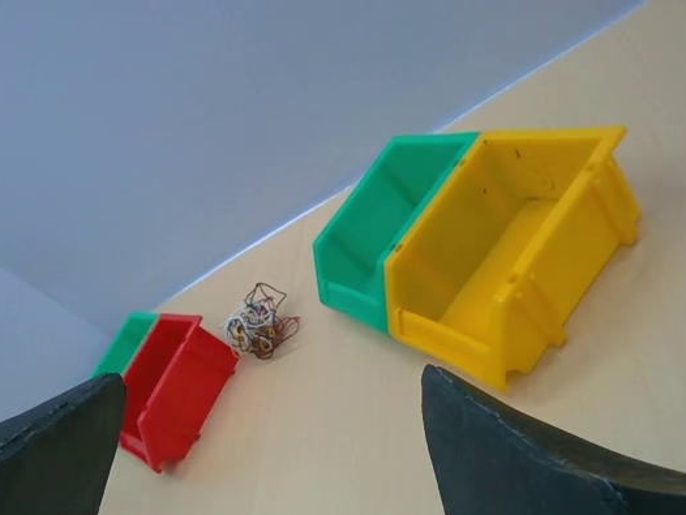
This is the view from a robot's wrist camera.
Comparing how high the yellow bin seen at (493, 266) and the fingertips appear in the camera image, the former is higher.
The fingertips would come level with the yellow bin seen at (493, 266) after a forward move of 227mm.
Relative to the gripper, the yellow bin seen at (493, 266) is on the right.
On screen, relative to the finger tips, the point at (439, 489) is lower.
